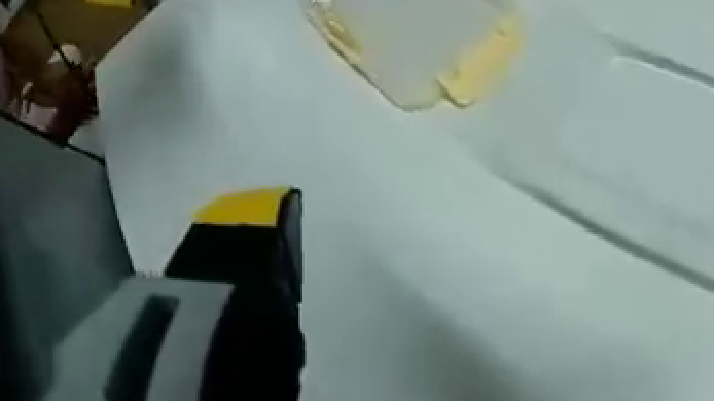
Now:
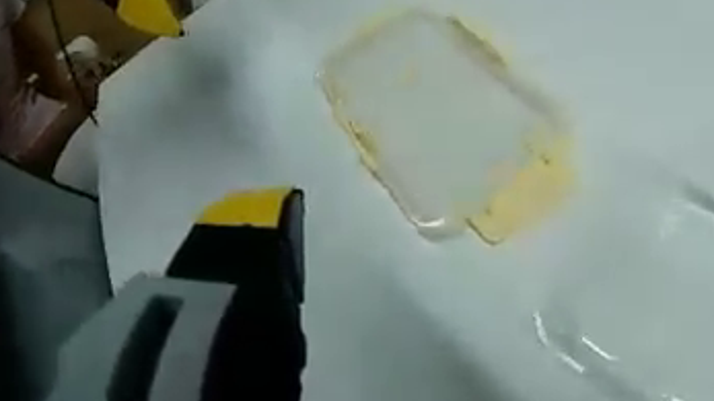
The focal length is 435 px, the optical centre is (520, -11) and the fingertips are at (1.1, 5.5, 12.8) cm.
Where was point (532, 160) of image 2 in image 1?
[490, 33]
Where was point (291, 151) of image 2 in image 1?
[284, 71]
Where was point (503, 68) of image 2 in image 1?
out of view
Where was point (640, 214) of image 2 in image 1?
[587, 64]
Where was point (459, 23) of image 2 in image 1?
out of view
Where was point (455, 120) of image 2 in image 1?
[425, 17]
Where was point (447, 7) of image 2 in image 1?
out of view
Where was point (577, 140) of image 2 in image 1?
[527, 15]
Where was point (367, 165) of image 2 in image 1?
[350, 62]
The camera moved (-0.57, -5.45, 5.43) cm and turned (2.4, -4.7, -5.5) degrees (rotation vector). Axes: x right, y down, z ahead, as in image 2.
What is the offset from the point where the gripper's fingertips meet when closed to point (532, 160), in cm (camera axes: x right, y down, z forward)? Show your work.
In image 1: (490, 33)
Lens distortion: too large to triangulate
Depth by eye: about 23.2 cm
Right of the camera: about 0.7 cm
Down from the camera: about 9.6 cm
Offset = (right, down, depth) - fingertips = (0.7, 9.6, 23.2) - (1.1, 5.5, 12.8) = (-0.4, 4.1, 10.4) cm
Between the fingers? no
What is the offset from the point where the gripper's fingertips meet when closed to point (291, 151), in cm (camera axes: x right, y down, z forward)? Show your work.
In image 1: (284, 71)
Lens distortion: too large to triangulate
Depth by eye: about 25.0 cm
Right of the camera: about -15.5 cm
Down from the camera: about 10.9 cm
Offset = (right, down, depth) - fingertips = (-15.5, 10.9, 25.0) - (1.1, 5.5, 12.8) = (-16.6, 5.4, 12.2) cm
Between the fingers? no
